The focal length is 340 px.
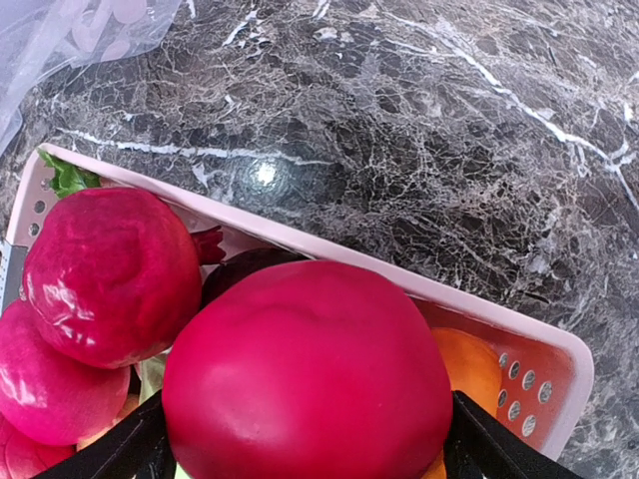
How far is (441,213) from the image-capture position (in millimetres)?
182

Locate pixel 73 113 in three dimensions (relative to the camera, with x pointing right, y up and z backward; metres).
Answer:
(-0.229, 0.123, -0.260)

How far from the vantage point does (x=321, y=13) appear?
210mm

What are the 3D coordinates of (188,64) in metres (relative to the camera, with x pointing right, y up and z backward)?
(-0.095, 0.137, -0.231)

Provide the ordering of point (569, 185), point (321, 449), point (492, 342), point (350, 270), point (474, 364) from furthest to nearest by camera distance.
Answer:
point (569, 185) → point (492, 342) → point (474, 364) → point (350, 270) → point (321, 449)

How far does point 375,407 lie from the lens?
66 mm

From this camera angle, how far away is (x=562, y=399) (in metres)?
0.087

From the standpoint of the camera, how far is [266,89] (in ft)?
0.699

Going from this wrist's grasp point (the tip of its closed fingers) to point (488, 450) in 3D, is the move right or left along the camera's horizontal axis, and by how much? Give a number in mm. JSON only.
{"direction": "right", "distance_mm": 42}

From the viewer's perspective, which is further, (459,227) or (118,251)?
(459,227)

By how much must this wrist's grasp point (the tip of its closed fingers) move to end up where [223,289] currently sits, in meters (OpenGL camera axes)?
(-0.036, 0.032, -0.042)

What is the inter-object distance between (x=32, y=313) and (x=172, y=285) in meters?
0.059

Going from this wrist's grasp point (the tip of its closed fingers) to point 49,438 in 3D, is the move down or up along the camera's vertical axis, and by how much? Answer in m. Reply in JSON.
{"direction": "down", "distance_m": 0.040}

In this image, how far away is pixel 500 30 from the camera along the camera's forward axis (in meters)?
0.181

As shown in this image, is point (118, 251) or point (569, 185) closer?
point (118, 251)

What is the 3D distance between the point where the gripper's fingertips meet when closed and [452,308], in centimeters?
5.5

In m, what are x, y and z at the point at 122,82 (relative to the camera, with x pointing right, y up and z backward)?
(-0.165, 0.139, -0.247)

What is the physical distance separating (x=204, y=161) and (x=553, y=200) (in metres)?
0.223

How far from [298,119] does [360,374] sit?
0.174m

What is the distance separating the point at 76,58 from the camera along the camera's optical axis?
0.272m

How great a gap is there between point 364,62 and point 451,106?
6.3cm

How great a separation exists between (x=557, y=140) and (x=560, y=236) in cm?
6.0

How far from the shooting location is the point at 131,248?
3.97 inches

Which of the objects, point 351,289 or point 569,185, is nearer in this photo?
point 351,289

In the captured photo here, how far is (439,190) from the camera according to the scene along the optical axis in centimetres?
18.3

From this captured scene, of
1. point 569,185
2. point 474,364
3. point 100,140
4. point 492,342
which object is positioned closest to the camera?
point 474,364

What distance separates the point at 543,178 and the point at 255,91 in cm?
19.3
